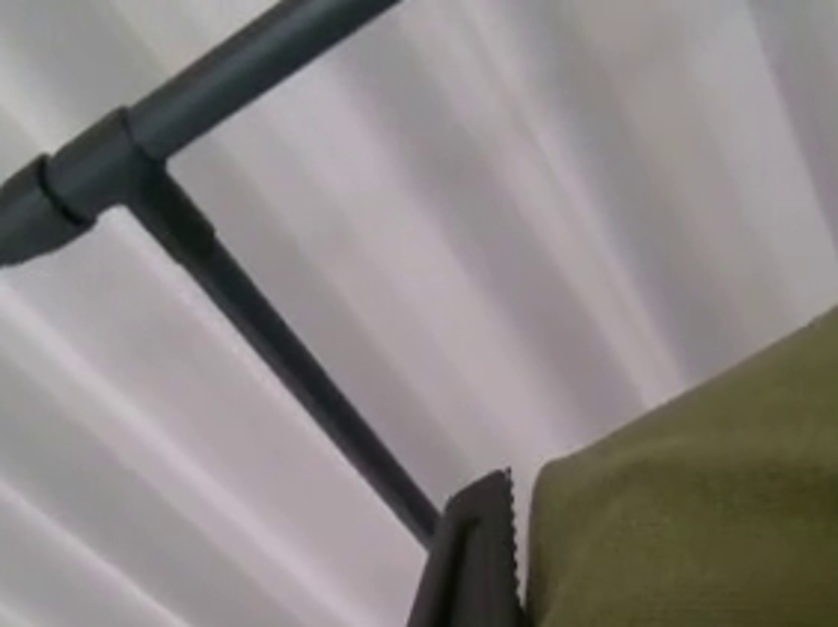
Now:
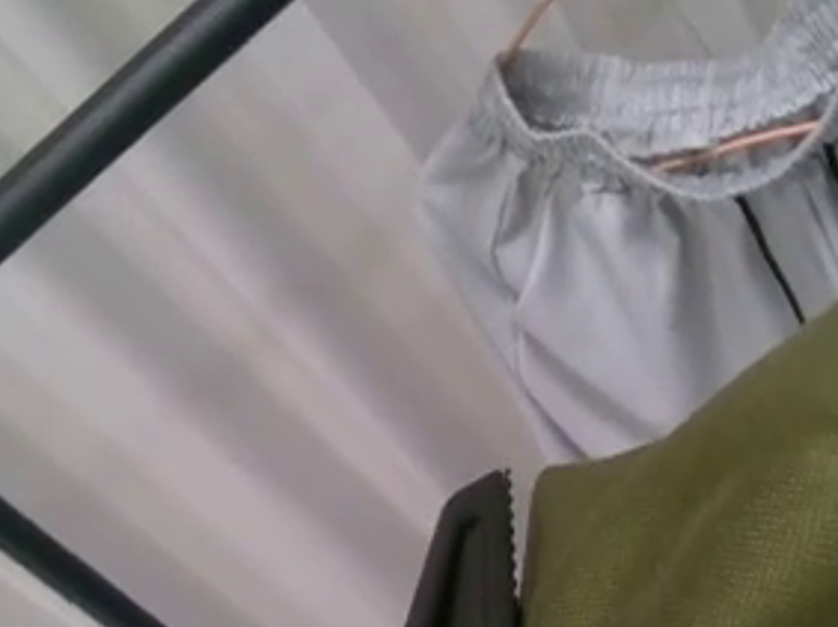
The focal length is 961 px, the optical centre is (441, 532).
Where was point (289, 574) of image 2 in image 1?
[479, 377]
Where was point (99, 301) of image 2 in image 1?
[356, 55]
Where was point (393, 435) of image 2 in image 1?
[620, 259]
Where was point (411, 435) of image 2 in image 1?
[639, 263]
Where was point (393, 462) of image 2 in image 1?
[613, 287]
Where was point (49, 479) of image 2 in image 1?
[270, 233]
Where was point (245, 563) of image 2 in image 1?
[439, 355]
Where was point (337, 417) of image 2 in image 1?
[567, 228]
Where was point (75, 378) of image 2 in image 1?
[316, 134]
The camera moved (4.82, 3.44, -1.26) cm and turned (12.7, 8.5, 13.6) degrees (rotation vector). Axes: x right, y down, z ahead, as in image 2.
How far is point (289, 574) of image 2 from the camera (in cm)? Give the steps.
Match in image 1: (479, 377)
Lens distortion: small
Without the rotation = (479, 377) rotated by (-12.7, -8.5, -13.6) degrees = (325, 602)
Disparity in x = 325 - 289 = 36 px
Pixels from centre = 325 - 441 = -116 px
Depth = (focal length * move right - pixels from centre * move ahead) / disparity = (961 * 4.82 - (-116) * (-1.26)) / 36 = (4632.02 - 146.16) / 36 = 4485.86 / 36 = 124.6 cm
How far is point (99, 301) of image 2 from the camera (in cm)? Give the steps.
Match in image 1: (356, 55)
Lens distortion: small
Without the rotation = (356, 55) rotated by (-12.7, -8.5, -13.6) degrees = (141, 333)
Disparity in x = 141 - 99 = 42 px
Pixels from centre = 141 - 441 = -300 px
Depth = (focal length * move right - pixels from centre * move ahead) / disparity = (961 * 4.82 - (-300) * (-1.26)) / 42 = (4632.02 - 378) / 42 = 4254.02 / 42 = 101.3 cm
